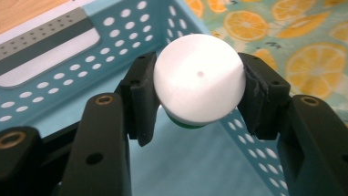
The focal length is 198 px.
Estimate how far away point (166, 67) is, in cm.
8.5
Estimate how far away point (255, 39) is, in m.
0.229
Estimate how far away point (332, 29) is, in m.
0.162
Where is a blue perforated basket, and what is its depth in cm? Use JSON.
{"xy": [127, 28], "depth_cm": 17.2}
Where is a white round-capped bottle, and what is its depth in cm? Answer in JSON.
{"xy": [199, 85], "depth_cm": 8.0}
